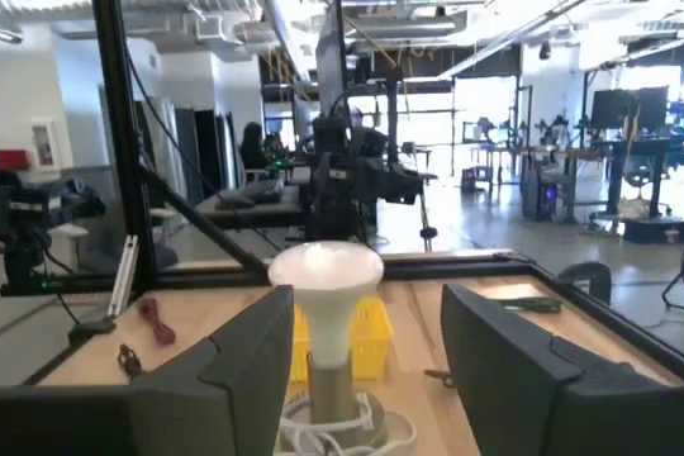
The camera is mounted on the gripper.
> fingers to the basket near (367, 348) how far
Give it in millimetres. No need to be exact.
Approx. 360 mm
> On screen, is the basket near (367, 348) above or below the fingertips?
Below
